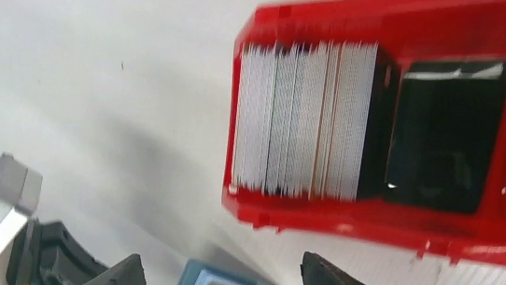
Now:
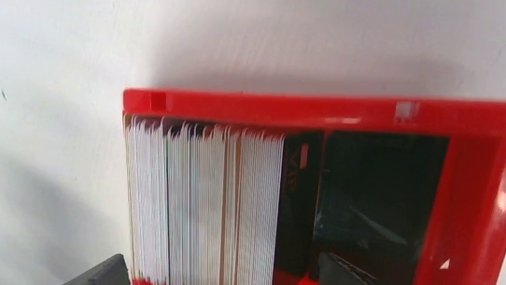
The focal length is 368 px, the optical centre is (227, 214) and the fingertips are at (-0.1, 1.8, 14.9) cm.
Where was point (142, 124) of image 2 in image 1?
[258, 49]
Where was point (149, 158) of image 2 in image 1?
[261, 78]
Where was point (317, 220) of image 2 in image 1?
[392, 145]
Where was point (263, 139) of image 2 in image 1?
[360, 48]
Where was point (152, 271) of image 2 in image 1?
[250, 176]
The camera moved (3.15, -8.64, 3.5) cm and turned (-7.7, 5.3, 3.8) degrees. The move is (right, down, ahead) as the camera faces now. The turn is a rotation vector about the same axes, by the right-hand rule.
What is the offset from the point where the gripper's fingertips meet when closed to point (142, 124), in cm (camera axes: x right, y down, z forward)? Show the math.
Match in image 1: (258, 49)
Lens distortion: small
Corrected for the turn = (258, 49) rotated by (7.7, -5.3, -3.8) degrees = (211, -15)
Shift in y = -15 - 124 = -139 px
Pixels from centre = -15 - 214 = -229 px
Depth = (focal length * move down - pixels from centre * move ahead) / shift = (368 * (-8.64) - (-229) * 3.5) / (-139) = (-3179.52 - (-801.5)) / (-139) = -2378.02 / (-139) = 17.1 cm
Right of the camera = (x - centre x) * depth / focal length = (142 - 227) * 17.1 / 368 = -3.9 cm
Down from the camera = (y - centre y) * depth / focal length = (124 - 214) * 17.1 / 368 = -4.2 cm
Offset = (right, down, depth) - fingertips = (-3.9, -4.2, 17.1) - (-0.1, 1.8, 14.9) = (-3.8, -6.0, 2.2) cm
Between the fingers? no
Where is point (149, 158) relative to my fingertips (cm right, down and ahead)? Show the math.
Match in image 1: (261, 78)
Lens distortion: small
Corrected for the turn = (261, 78) rotated by (7.7, -5.3, -3.8) degrees = (217, 18)
Shift in y = 18 - 158 = -140 px
Pixels from centre = 18 - 214 = -196 px
Depth = (focal length * move down - pixels from centre * move ahead) / shift = (368 * (-8.64) - (-196) * 3.5) / (-140) = (-3179.52 - (-686)) / (-140) = -2493.52 / (-140) = 17.8 cm
Right of the camera = (x - centre x) * depth / focal length = (149 - 227) * 17.8 / 368 = -3.8 cm
Down from the camera = (y - centre y) * depth / focal length = (158 - 214) * 17.8 / 368 = -2.7 cm
Offset = (right, down, depth) - fingertips = (-3.8, -2.7, 17.8) - (-0.1, 1.8, 14.9) = (-3.7, -4.5, 2.9) cm
Between the fingers? no
